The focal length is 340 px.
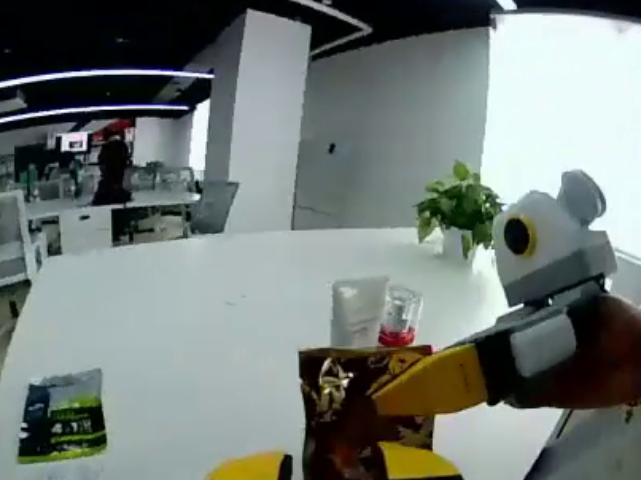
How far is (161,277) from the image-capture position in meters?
0.753

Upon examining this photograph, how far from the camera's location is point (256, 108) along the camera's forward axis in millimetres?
2972

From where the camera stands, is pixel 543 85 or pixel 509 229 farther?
pixel 543 85

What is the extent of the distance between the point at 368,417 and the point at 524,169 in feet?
8.953

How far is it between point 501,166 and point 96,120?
589.6 centimetres

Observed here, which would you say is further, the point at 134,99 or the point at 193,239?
the point at 134,99

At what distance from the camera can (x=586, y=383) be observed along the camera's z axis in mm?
125

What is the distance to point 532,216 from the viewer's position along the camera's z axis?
171mm

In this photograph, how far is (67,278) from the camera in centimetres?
67.8

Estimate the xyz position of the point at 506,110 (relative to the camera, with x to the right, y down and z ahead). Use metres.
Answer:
(1.502, -1.137, 2.331)

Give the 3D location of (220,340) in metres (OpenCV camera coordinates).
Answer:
(-0.161, 0.156, 0.499)

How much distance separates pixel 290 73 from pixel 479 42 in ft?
6.031

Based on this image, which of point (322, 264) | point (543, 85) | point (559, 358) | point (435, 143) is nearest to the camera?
point (559, 358)

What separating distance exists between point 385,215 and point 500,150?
1.327m

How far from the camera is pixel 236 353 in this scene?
1.536ft

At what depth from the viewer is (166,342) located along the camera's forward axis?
470 mm

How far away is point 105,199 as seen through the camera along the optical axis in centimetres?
216.0
